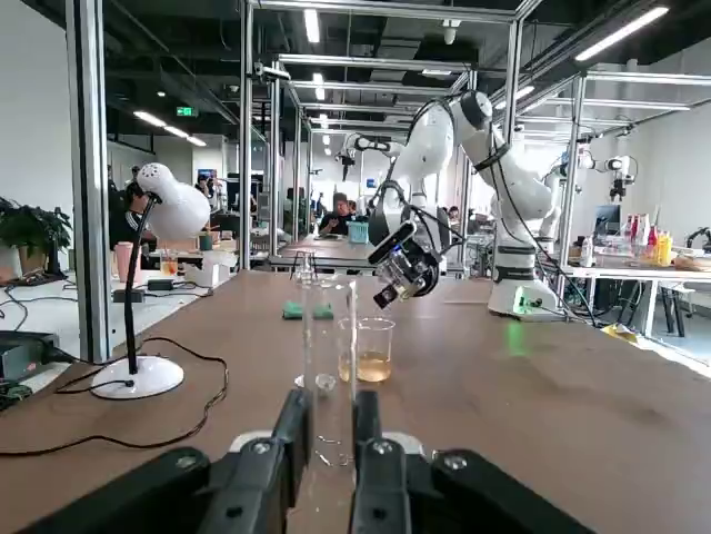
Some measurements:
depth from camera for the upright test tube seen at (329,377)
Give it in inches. 5.4in
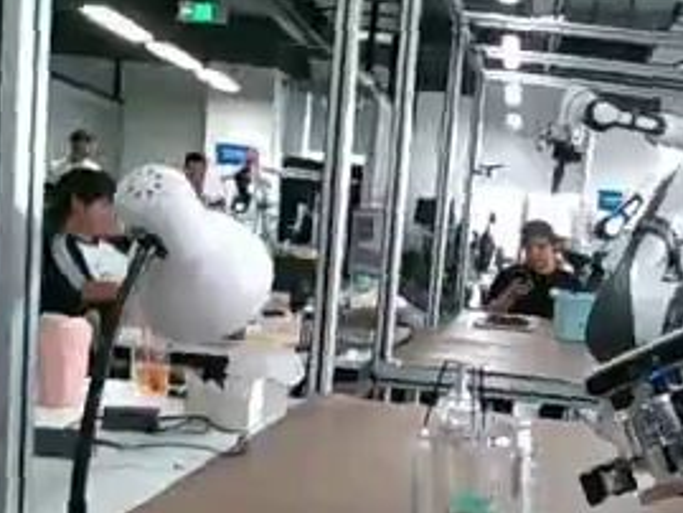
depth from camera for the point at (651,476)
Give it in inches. 32.2in
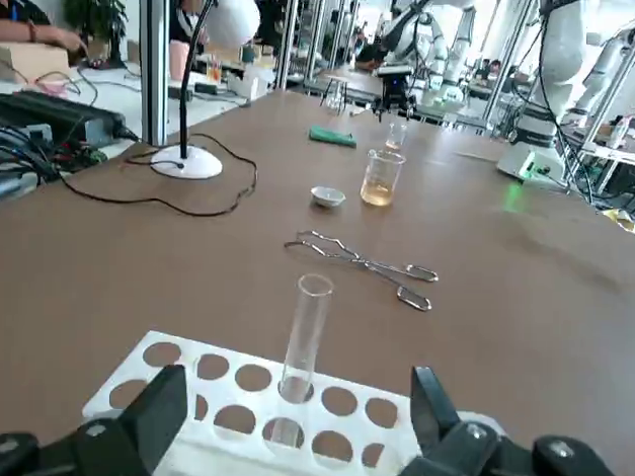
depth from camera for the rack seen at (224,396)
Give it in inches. 9.1in
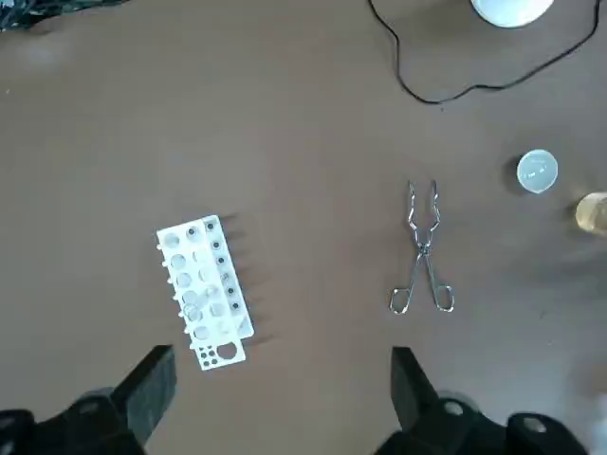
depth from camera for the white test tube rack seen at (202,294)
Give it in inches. 21.3in
